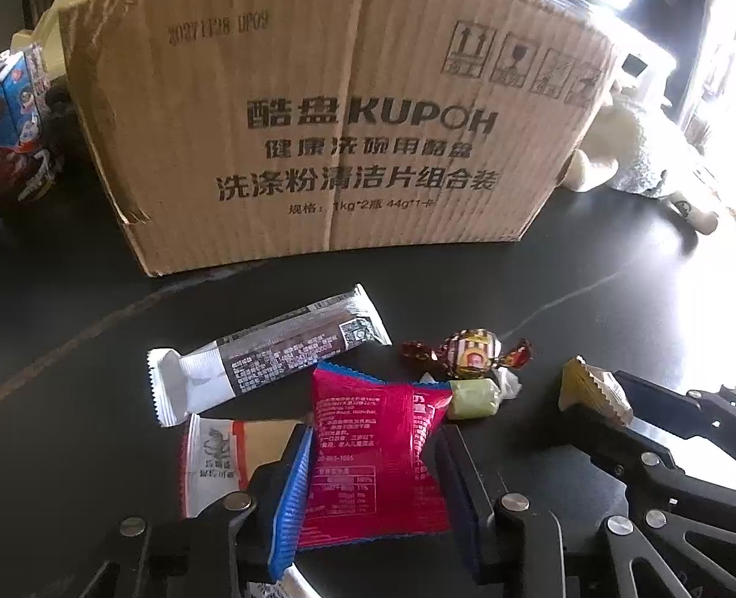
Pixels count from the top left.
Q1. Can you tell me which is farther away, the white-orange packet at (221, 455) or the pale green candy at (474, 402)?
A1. the pale green candy

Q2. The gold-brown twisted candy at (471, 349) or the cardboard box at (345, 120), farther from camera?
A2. the gold-brown twisted candy

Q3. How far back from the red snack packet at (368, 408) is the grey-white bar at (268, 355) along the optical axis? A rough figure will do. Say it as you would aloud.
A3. three centimetres

